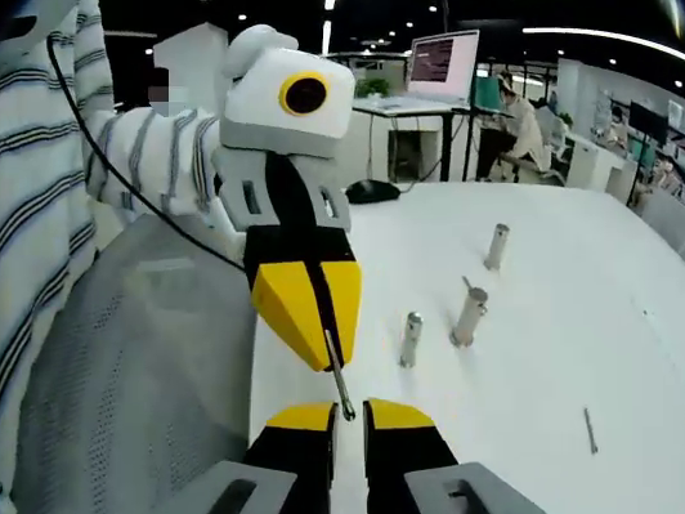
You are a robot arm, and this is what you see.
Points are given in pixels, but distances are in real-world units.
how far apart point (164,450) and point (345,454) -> 14.7 centimeters
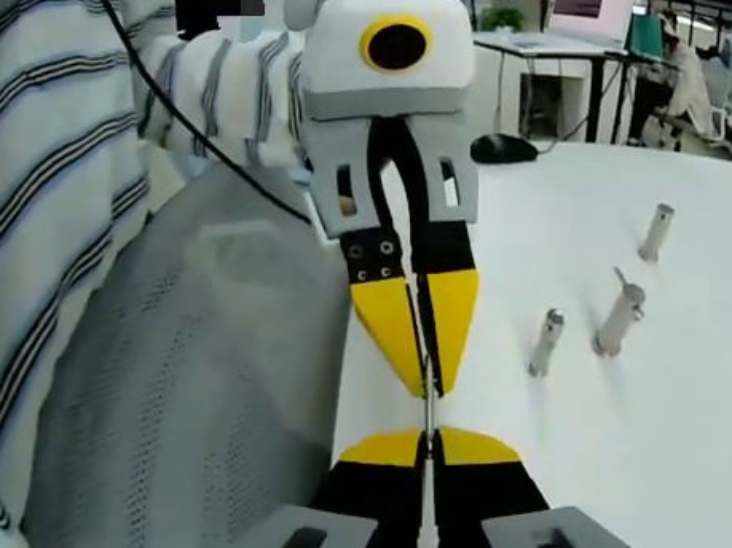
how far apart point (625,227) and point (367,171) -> 34.9 centimeters
